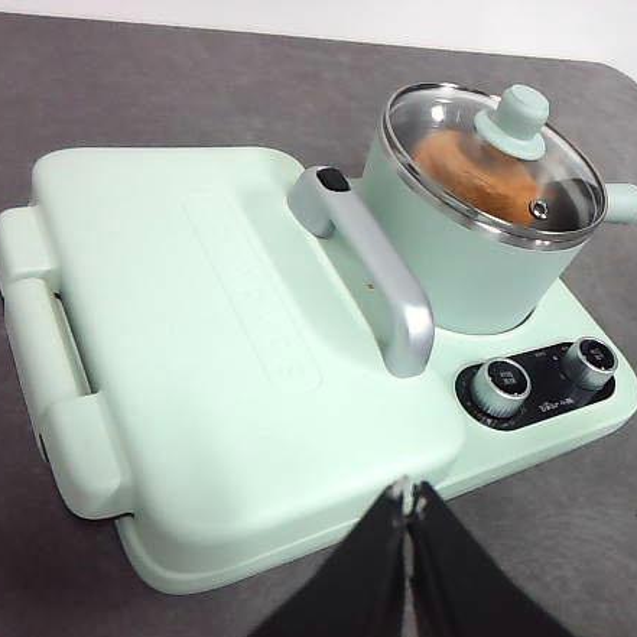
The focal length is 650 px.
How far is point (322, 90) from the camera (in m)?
0.69
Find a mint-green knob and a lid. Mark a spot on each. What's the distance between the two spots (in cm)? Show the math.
Mint-green knob: at (510, 129), depth ≈ 40.8 cm
Lid: at (473, 150), depth ≈ 42.9 cm
Gap across the image ≈ 2.2 cm
Depth gap = 42.9 - 40.8 = 2.1 cm
Distance = √(gap across the image² + depth gap²) = √(2.2² + 2.1²) = 3.0 cm
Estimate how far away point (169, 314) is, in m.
0.32
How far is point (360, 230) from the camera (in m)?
0.36
